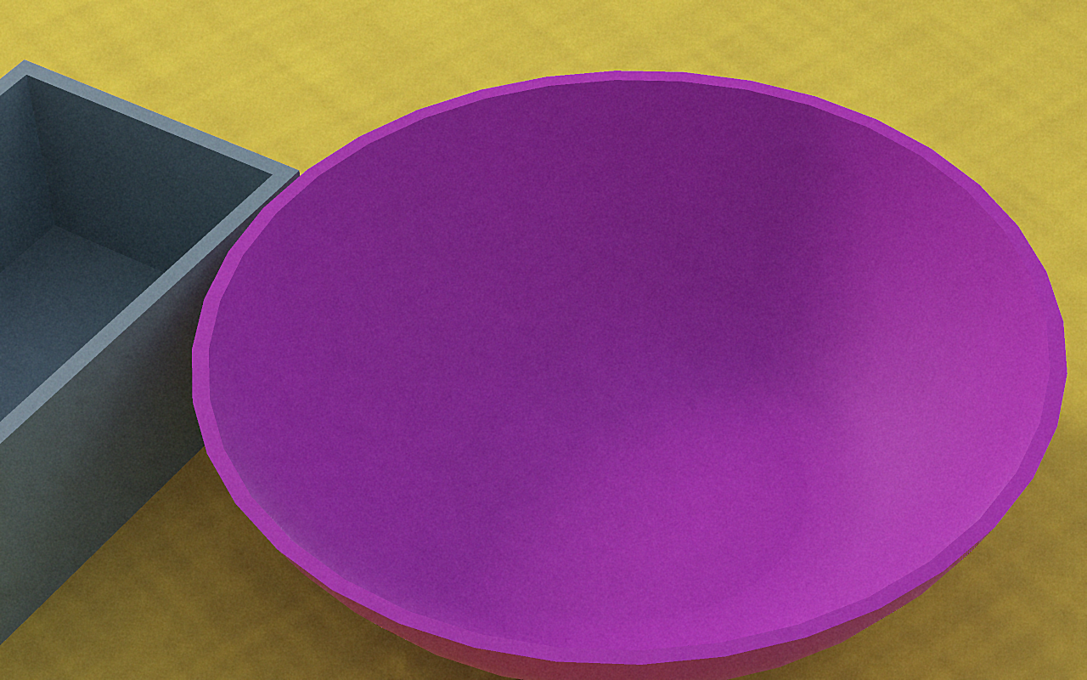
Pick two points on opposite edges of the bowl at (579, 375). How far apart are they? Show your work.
Actual span ≈ 15.2 cm
Edges: (192, 375), (1066, 375)
Span in pixels = 1066 - 192 = 874 px
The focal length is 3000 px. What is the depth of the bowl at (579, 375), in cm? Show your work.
Distance from the camera = focal length * actual span / span in pixels = 3000 * 15.2 / 874 = 52.2 cm
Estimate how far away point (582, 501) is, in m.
0.554
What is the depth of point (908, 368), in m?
0.561
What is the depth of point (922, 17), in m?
0.668
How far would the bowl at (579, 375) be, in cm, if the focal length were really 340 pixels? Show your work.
Distance from the camera = focal length * actual span / span in pixels = 340 * 15.2 / 874 = 5.9 cm
